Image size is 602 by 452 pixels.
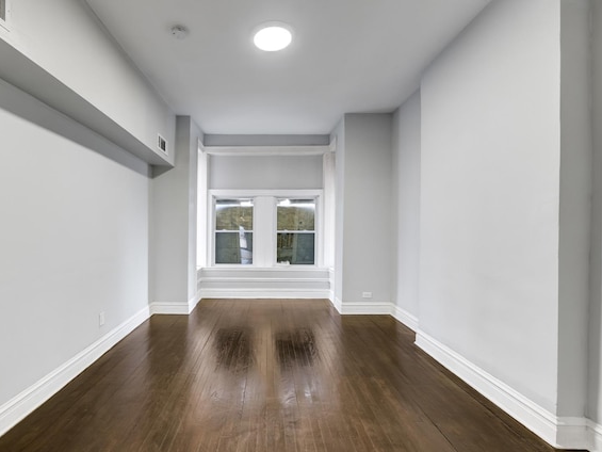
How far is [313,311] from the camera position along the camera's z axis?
4645 mm

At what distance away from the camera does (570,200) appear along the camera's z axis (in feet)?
5.91

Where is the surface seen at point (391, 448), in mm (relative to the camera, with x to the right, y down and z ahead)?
(492, 1213, 1788)

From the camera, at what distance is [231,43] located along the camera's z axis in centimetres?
268

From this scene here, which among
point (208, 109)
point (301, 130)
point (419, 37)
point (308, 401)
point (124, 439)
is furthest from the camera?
point (301, 130)

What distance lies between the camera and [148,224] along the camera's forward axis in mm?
4257

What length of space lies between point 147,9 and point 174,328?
316cm

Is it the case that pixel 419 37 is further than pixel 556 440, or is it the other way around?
pixel 419 37

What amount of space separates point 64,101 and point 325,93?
256 centimetres

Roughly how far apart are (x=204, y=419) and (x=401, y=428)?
1203 mm

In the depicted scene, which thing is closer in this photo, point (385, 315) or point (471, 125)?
point (471, 125)

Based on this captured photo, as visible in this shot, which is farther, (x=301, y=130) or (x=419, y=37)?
(x=301, y=130)

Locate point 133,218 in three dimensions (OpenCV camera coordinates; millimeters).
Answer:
(-1997, -96, 3772)

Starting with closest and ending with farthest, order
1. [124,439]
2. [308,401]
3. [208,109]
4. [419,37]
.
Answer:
[124,439] < [308,401] < [419,37] < [208,109]

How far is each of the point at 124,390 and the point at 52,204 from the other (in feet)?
4.79

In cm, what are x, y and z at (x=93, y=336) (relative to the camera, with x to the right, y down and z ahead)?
(-187, 99, 284)

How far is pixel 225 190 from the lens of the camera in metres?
5.56

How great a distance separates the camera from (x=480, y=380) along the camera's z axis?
95.1 inches

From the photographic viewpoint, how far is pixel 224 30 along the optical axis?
251 centimetres

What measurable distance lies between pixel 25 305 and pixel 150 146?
1985mm

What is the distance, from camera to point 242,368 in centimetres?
271

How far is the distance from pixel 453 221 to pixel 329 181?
9.54ft

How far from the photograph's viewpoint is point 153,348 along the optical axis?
124 inches
